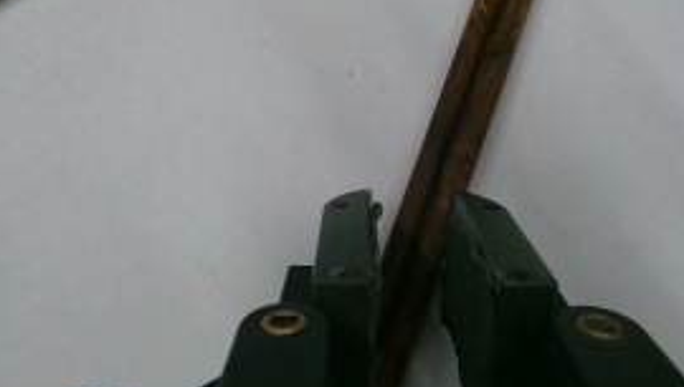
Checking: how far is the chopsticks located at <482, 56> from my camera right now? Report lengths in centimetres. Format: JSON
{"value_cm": 12.7}
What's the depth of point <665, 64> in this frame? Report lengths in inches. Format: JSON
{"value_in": 5.0}
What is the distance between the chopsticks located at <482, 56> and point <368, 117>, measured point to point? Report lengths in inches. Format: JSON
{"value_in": 1.2}
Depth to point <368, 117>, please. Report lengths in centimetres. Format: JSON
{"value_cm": 12.4}
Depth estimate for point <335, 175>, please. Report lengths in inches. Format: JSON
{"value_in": 4.7}
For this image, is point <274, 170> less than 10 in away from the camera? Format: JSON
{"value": true}
